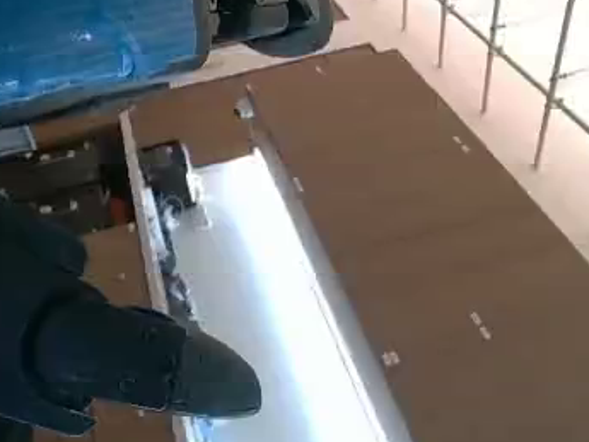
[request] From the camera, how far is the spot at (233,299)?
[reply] Relative to the camera, the spot at (233,299) sits at a depth of 279.2 cm.
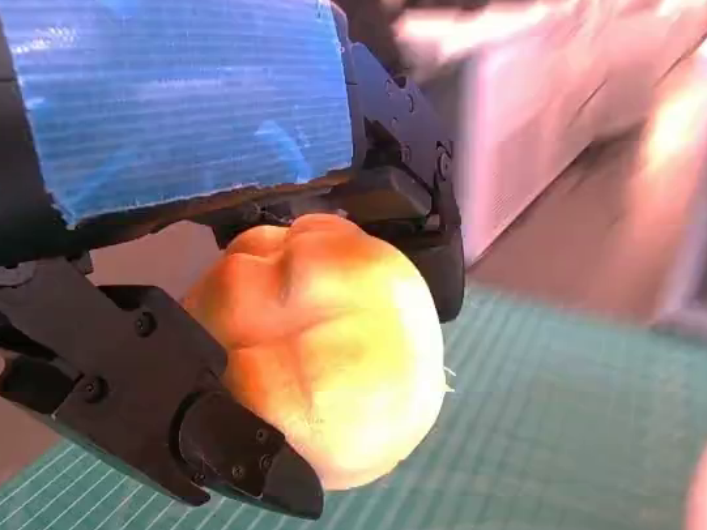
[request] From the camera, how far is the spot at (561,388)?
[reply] Relative to the camera, the spot at (561,388) sits at a depth of 27.8 cm.
